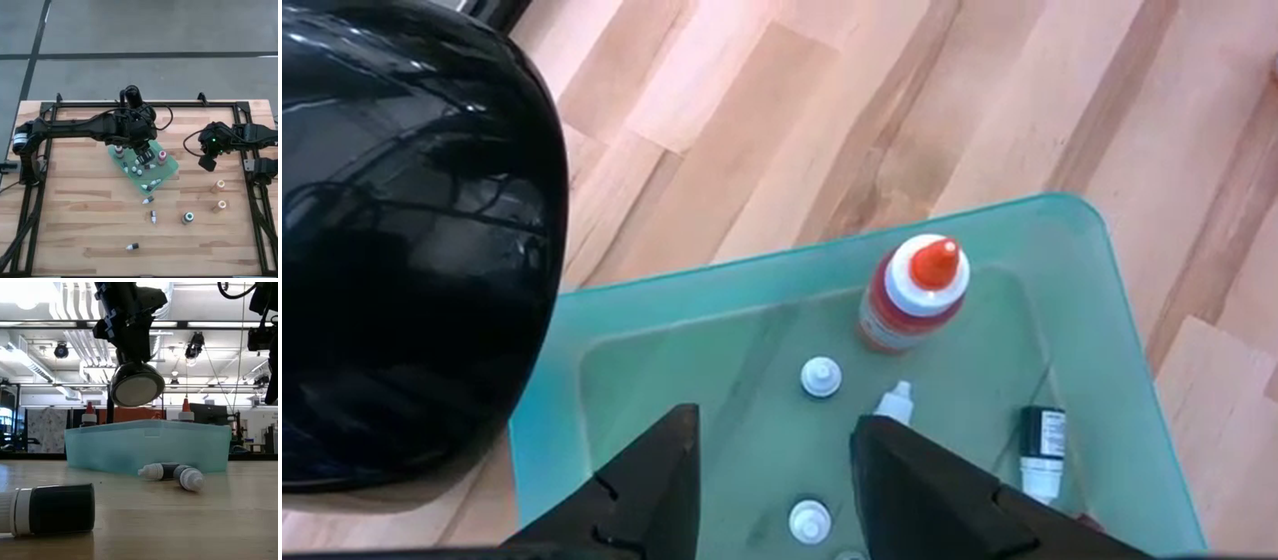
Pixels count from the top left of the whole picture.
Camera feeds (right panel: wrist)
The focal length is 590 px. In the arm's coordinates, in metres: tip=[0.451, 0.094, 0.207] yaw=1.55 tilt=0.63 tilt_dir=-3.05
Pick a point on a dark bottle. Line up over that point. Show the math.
Dark bottle: pixel (1040, 454)
Where the gripper would land: (782, 473)
Error right in the picture ≈ 0.117 m
Error up in the picture ≈ 0.006 m
Picture right, in the arm's axes = (cos(yaw), sin(yaw)) = (cos(1.55), sin(1.55)) = (0.021, 1.000)
Picture up, in the arm's axes = (-sin(yaw), cos(yaw)) = (-1.000, 0.021)
Move = error right * picture right + error up * picture up = 0.117 * (0.021, 1.000) + 0.006 * (-1.000, 0.021) = (-0.004, 0.117) m
Goal = tip + move = (0.451, 0.094) + (-0.004, 0.117) = (0.447, 0.211) m
Distance to move = sqrt((-0.004)^2 + 0.117^2) = 0.117 m
Lined up to begin with (within 0.02 m)? 0.117 >= 0.02, so no
